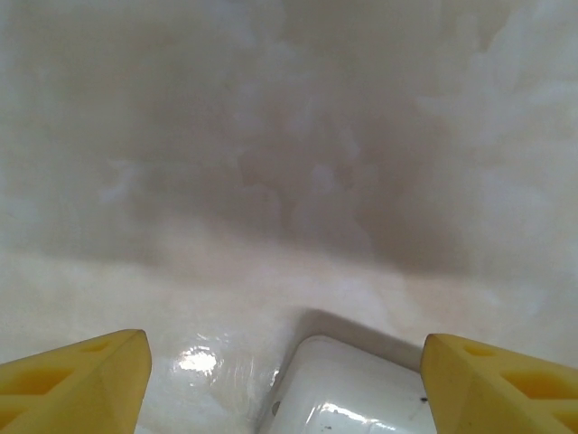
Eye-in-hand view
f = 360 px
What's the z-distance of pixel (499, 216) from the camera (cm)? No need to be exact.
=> ~11 cm
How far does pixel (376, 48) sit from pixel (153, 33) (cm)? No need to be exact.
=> ~7 cm
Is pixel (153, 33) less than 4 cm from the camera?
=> no
